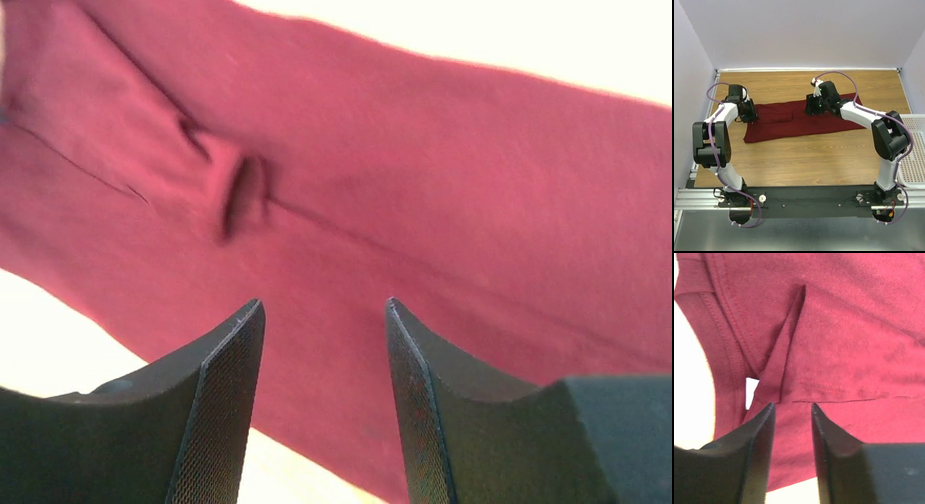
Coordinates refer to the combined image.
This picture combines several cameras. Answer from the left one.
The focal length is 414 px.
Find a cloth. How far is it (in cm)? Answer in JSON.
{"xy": [441, 168], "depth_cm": 19.9}
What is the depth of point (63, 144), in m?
0.28
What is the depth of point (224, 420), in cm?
9.9
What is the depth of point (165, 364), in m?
0.09
